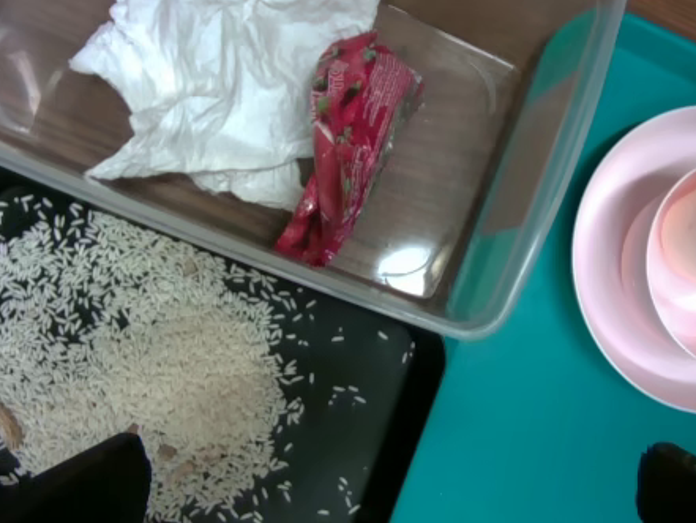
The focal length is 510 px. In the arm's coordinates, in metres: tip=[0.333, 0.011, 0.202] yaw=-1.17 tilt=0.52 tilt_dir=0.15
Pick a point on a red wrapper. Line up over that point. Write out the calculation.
Red wrapper: at (365, 90)
Going straight down, the gripper lands at: (346, 353)
Gap right in the picture ≈ 0.007 m
Gap up in the picture ≈ 0.138 m
Picture right, in the arm's axes = (cos(yaw), sin(yaw)) = (cos(-1.17), sin(-1.17)) = (0.390, -0.921)
Picture up, in the arm's axes = (-sin(yaw), cos(yaw)) = (0.921, 0.390)
Move = gap right · picture right + gap up · picture up = 0.007 · (0.390, -0.921) + 0.138 · (0.921, 0.390) = (0.130, 0.047) m
New position = tip + move = (0.333, 0.011) + (0.130, 0.047) = (0.463, 0.058) m
Distance to move = √(0.130² + 0.047²) = 0.138 m
Already lined up (within 0.02 m)? 0.138 ≥ 0.02, so no
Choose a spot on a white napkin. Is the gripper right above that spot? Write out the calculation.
White napkin: at (207, 57)
Going straight down, the gripper lands at: (346, 353)
Gap right in the picture ≈ -0.074 m
Gap up in the picture ≈ 0.154 m
Picture right, in the arm's axes = (cos(yaw), sin(yaw)) = (cos(-1.17), sin(-1.17)) = (0.390, -0.921)
Picture up, in the arm's axes = (-sin(yaw), cos(yaw)) = (0.921, 0.390)
Move = gap right · picture right + gap up · picture up = -0.074 · (0.390, -0.921) + 0.154 · (0.921, 0.390) = (0.113, 0.128) m
New position = tip + move = (0.333, 0.011) + (0.113, 0.128) = (0.446, 0.139) m
Distance to move = √(0.113² + 0.128²) = 0.171 m
Lined up (within 0.02 m)? 0.171 ≥ 0.02, so no
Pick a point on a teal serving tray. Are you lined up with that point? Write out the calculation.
Teal serving tray: at (543, 428)
Going straight down, the gripper lands at: (346, 353)
Gap right in the picture ≈ 0.122 m
Gap up in the picture ≈ -0.046 m
Picture right, in the arm's axes = (cos(yaw), sin(yaw)) = (cos(-1.17), sin(-1.17)) = (0.390, -0.921)
Picture up, in the arm's axes = (-sin(yaw), cos(yaw)) = (0.921, 0.390)
Move = gap right · picture right + gap up · picture up = 0.122 · (0.390, -0.921) + (-0.046) · (0.921, 0.390) = (0.005, -0.130) m
New position = tip + move = (0.333, 0.011) + (0.005, -0.130) = (0.338, -0.119) m
Distance to move = √(0.005² + (-0.130)²) = 0.130 m
Lined up (within 0.02 m)? 0.130 ≥ 0.02, so no
